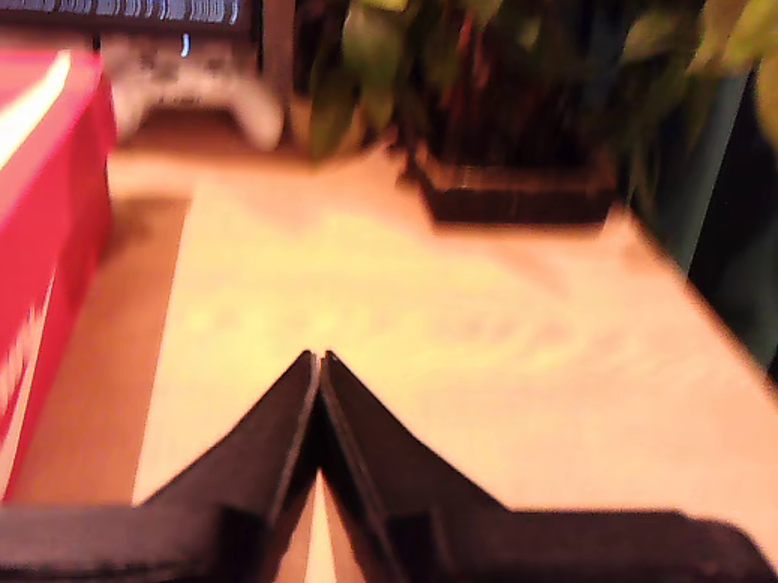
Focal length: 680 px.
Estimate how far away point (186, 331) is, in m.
0.364
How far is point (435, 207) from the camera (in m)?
0.454
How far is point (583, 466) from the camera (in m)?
0.296
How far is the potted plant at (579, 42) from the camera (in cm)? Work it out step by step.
Actual size ~ 24.8 cm
Opposite edges: (320, 42), (721, 42)
Size in pixels = 721 - 320 = 401 px
Distance from the camera = focal length * actual size / size in pixels = 680 * 24.8 / 401 = 42.1 cm
